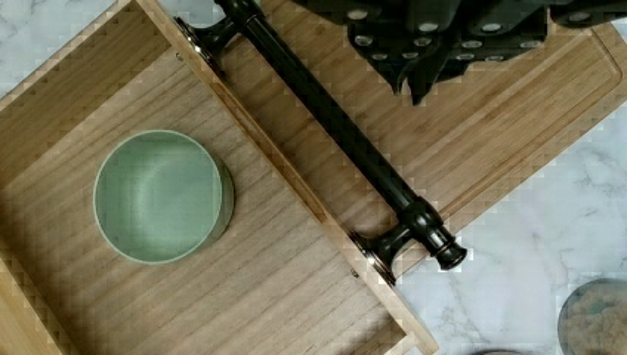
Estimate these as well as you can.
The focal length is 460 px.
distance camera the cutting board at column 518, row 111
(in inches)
17
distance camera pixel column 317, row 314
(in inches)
16
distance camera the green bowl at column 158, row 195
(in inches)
16
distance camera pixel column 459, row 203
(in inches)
16
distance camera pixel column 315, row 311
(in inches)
16
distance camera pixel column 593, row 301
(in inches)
15
